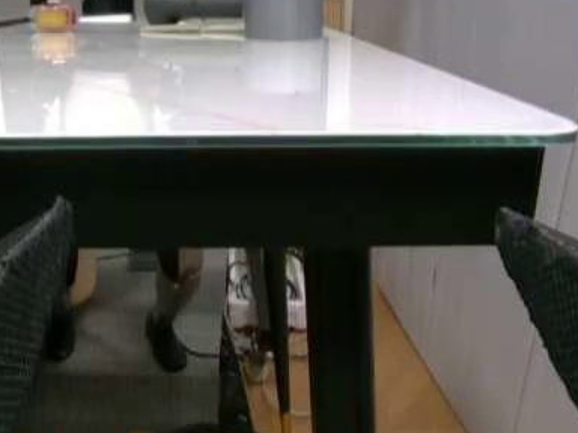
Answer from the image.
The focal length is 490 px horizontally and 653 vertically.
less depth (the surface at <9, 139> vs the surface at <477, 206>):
The surface at <9, 139>
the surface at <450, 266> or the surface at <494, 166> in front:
The surface at <494, 166>
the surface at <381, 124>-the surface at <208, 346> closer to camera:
The surface at <381, 124>
